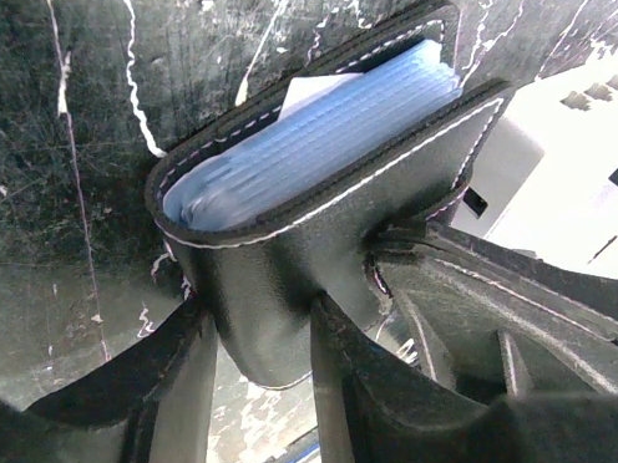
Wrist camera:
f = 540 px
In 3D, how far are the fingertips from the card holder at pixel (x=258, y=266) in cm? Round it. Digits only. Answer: 4
